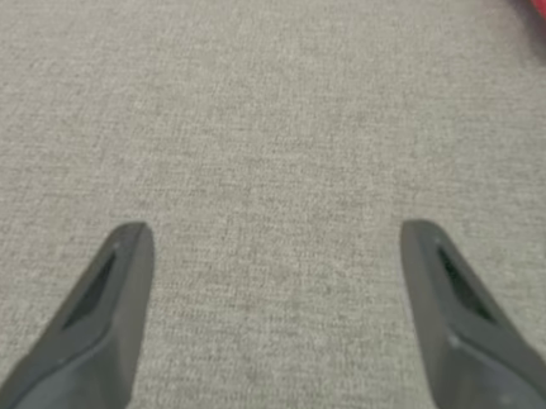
> Say which is nearer to the lens: the spot at pixel (x=227, y=258) or the spot at pixel (x=476, y=408).
The spot at pixel (x=476, y=408)
> How far off is the spot at pixel (x=279, y=346) from whoever took this picture?
163 mm
> For the spot at pixel (x=269, y=345) and the spot at pixel (x=537, y=108), whose distance to the camera is larger?
The spot at pixel (x=537, y=108)
> For the spot at pixel (x=247, y=399) and the spot at pixel (x=200, y=209), which is farther from the camera?
The spot at pixel (x=200, y=209)
> What's the length of the vector from the spot at pixel (x=269, y=345) to the spot at pixel (x=200, y=209)?
52 mm
> What's the length of the vector from the spot at pixel (x=279, y=346) to the spot at pixel (x=537, y=108)?
137 mm
